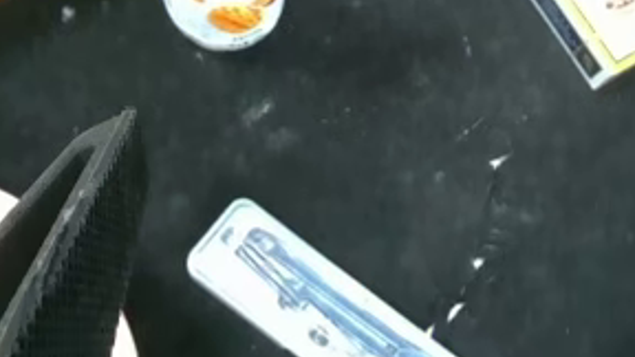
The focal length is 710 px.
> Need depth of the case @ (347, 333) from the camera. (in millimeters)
Estimated at 269 millimeters.
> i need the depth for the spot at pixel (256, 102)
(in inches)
12.0 inches, roughly.
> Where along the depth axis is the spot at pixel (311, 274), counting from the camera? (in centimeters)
27.5 centimeters or so.
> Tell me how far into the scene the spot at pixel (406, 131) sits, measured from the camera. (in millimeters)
Estimated at 312 millimeters.
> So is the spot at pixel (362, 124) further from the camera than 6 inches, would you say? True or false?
True.
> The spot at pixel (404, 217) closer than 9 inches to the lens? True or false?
False.
